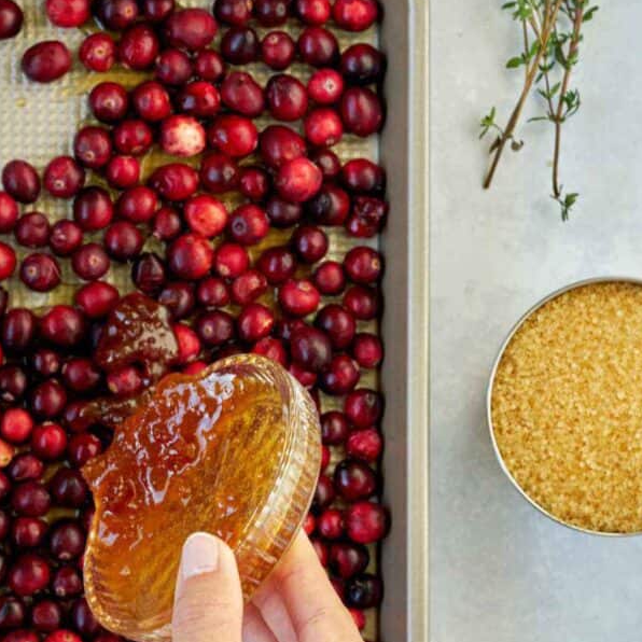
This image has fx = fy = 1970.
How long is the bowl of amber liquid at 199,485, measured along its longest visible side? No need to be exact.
3 inches

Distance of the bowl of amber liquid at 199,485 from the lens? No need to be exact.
21 inches

